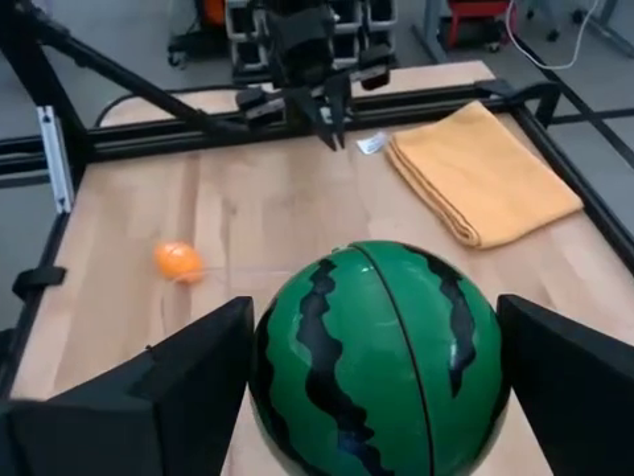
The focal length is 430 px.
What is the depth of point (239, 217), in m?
0.541
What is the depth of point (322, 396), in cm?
7.8
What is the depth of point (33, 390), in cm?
40.6
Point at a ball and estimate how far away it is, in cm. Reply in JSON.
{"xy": [379, 389], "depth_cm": 7.7}
